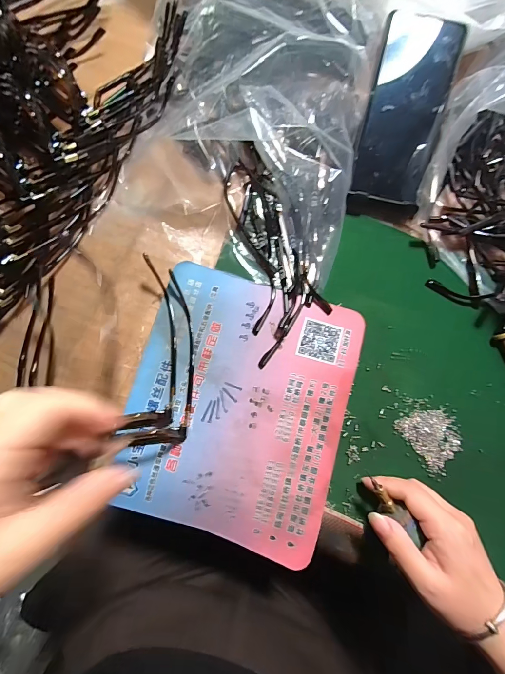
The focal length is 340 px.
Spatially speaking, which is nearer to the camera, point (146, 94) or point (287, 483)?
point (287, 483)

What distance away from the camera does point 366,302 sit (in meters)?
0.33

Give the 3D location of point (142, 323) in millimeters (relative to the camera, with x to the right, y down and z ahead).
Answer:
(-109, -13, 335)

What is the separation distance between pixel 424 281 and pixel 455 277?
3.2cm

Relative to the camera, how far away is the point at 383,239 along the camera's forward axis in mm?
347

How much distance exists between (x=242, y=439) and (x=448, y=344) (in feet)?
0.72

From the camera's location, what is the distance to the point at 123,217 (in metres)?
0.35

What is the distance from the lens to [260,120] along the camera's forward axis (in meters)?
0.27

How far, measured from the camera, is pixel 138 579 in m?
0.39

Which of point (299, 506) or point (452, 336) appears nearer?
point (299, 506)

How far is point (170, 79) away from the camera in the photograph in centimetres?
35.2

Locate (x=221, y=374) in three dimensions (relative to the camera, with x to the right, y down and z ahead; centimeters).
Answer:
(-2.9, 3.5, 32.0)

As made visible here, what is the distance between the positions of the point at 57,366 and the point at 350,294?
292 millimetres

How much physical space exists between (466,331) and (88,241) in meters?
0.39

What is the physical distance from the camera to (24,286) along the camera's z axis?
13.04 inches

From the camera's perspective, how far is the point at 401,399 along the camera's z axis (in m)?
0.32

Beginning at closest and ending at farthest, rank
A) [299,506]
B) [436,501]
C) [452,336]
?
[436,501] < [299,506] < [452,336]

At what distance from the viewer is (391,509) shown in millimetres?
267

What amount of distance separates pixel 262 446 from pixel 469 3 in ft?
1.56

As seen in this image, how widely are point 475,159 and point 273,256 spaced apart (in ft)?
0.78

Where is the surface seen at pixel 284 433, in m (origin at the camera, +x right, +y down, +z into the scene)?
(0.030, 0.089, 0.310)

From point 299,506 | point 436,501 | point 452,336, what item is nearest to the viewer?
point 436,501
